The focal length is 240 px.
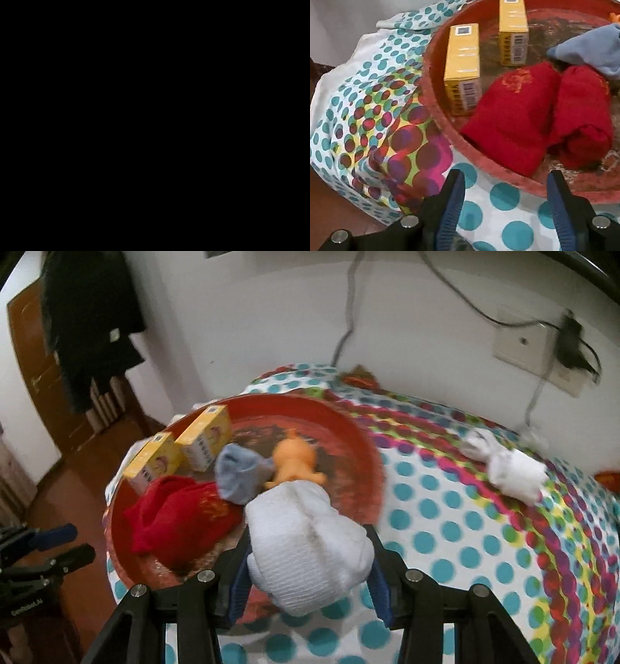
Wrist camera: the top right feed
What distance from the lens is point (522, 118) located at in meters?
0.19

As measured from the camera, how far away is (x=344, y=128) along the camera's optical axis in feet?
1.33

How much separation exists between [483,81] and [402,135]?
0.10 m

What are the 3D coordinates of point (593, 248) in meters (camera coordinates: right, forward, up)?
(0.040, 0.064, -0.042)

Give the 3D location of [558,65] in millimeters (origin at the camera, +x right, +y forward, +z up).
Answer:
(108, 260, 70)

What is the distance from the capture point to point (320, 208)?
884mm

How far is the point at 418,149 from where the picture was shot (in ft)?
0.74

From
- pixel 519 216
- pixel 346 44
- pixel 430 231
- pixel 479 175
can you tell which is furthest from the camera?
pixel 346 44

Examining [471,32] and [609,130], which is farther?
[471,32]

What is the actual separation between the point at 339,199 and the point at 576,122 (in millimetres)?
1013

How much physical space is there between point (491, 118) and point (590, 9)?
26.4 cm

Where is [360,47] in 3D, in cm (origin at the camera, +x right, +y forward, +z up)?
(-28.6, 58.5, 20.1)

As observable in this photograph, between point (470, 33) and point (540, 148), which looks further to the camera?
point (470, 33)

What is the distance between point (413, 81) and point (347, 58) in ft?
2.77

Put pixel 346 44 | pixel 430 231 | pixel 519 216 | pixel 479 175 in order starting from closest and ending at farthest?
pixel 430 231 < pixel 519 216 < pixel 479 175 < pixel 346 44

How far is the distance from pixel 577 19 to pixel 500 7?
0.456ft

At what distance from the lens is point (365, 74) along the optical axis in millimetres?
503

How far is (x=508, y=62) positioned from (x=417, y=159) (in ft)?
0.48

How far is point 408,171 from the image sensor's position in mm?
215

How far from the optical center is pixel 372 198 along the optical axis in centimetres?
37.9

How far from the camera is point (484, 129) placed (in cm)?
20.3

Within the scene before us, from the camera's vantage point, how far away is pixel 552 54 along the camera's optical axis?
25.2 cm

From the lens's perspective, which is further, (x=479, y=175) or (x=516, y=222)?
(x=479, y=175)
